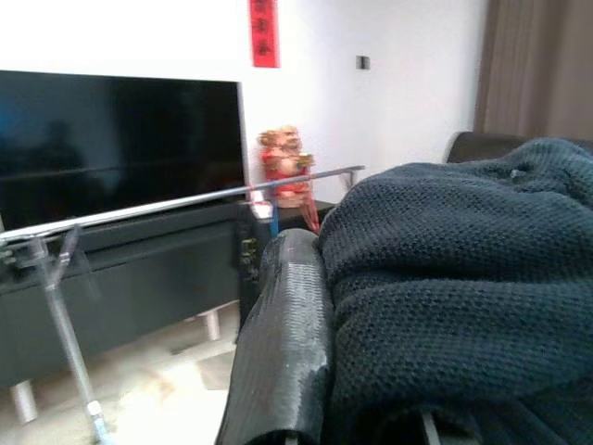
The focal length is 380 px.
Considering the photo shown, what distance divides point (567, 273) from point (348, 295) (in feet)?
0.116

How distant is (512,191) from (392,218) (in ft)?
0.075

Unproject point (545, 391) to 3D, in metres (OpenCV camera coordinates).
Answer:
(0.040, 0.028, 0.060)

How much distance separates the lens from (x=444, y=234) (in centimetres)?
6.3

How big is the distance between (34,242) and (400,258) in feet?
3.151

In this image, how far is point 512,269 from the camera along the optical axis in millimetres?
61

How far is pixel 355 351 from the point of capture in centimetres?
6.1

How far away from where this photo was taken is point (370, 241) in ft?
0.220

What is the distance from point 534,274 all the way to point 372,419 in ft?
0.119

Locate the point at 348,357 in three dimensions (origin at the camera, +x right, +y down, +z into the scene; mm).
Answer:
(8, 23, 61)

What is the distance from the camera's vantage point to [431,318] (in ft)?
0.188

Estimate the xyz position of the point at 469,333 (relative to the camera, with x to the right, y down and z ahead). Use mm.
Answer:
(26, 17, 57)

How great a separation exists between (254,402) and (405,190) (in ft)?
0.160

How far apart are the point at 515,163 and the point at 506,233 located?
28 millimetres

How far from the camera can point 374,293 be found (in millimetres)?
60

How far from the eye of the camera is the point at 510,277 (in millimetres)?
61

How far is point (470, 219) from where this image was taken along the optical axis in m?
0.064

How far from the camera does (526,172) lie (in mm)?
77
